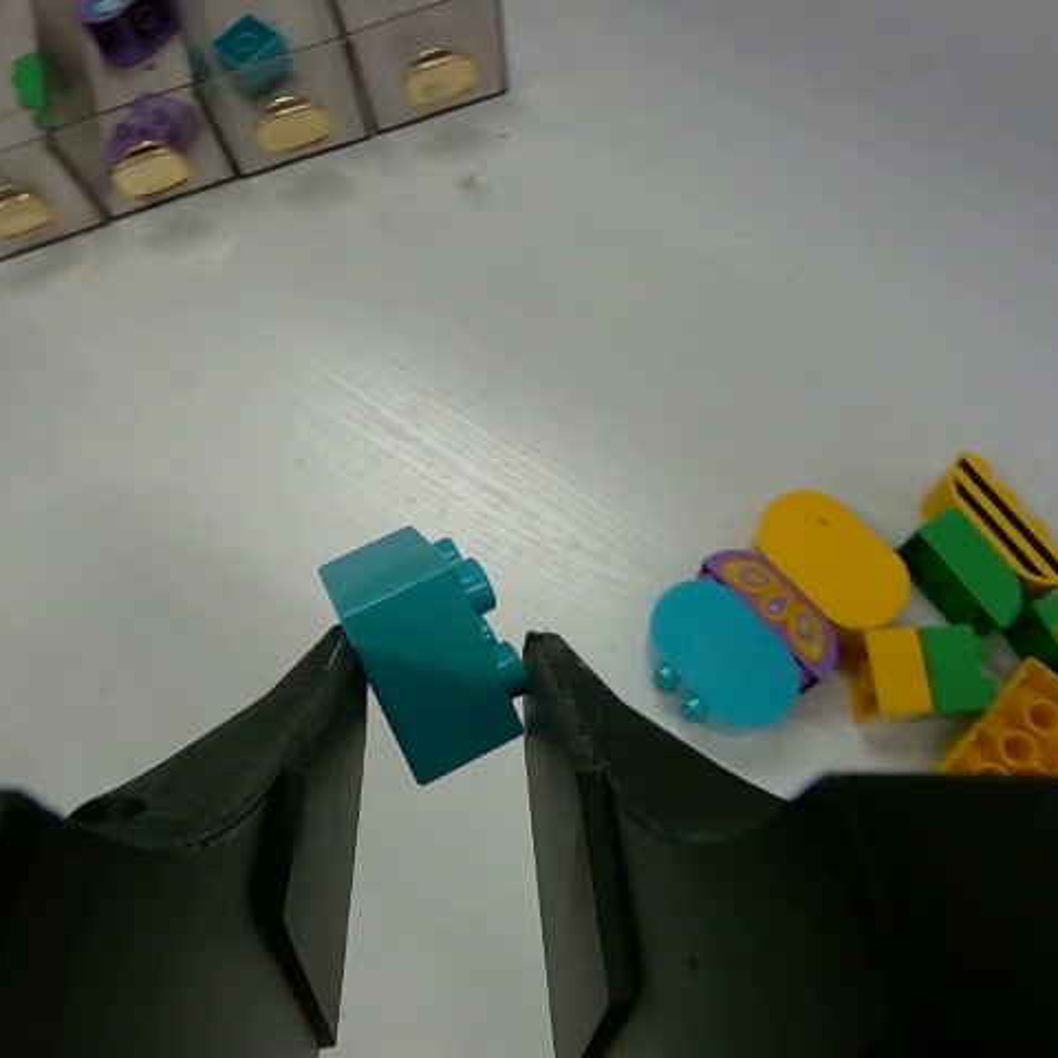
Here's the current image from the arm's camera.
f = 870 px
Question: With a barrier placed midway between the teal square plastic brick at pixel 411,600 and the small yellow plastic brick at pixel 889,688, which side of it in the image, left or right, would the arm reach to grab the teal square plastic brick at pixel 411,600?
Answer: left

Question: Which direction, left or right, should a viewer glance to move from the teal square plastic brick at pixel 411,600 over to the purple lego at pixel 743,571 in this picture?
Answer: right

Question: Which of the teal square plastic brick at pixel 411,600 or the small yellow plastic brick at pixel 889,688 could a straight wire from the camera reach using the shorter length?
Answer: the teal square plastic brick

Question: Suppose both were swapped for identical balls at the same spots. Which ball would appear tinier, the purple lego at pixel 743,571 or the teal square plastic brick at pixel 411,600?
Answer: the purple lego

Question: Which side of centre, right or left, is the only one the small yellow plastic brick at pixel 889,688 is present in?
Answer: right

